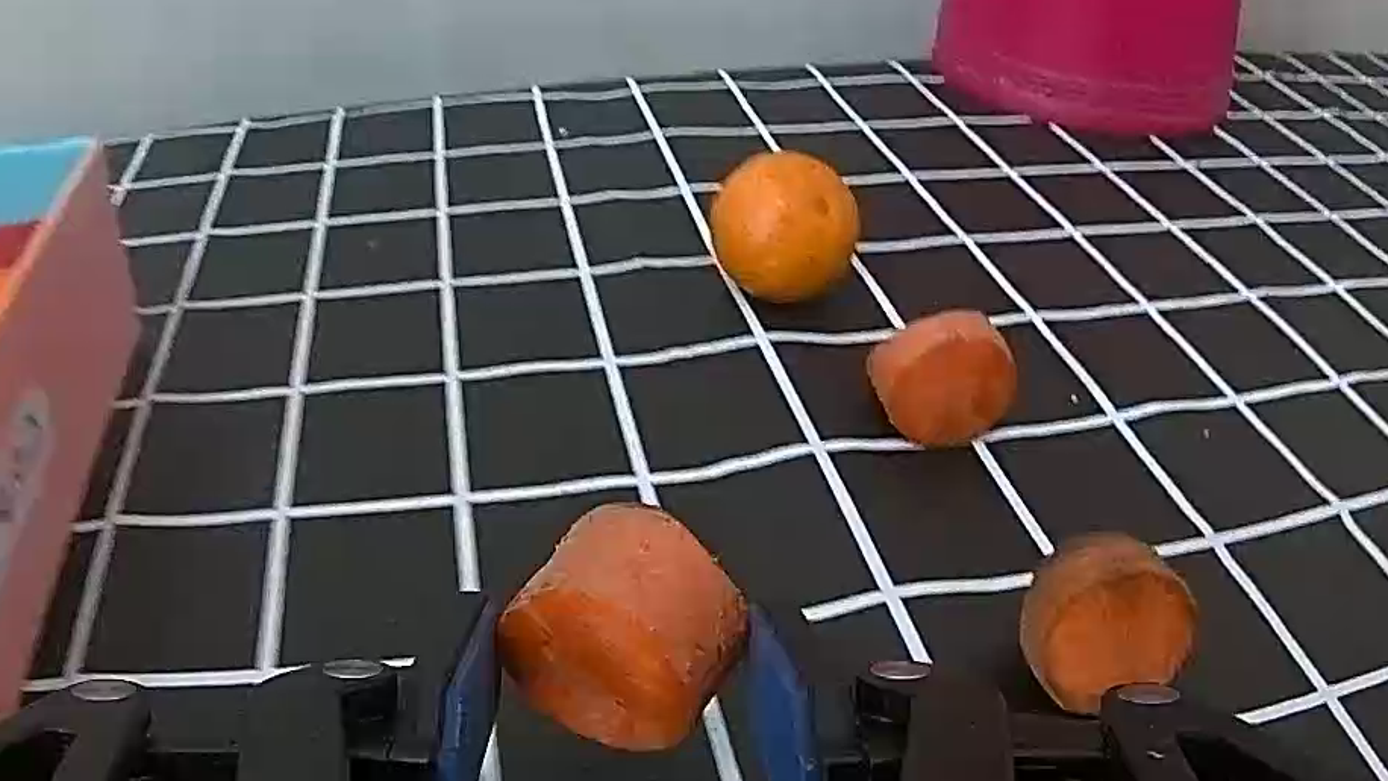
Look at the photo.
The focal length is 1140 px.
the stubby orange carrot chunk near 622,633 grasp width:
2.6 centimetres
estimated depth of the stubby orange carrot chunk near 622,633:
13.3 centimetres
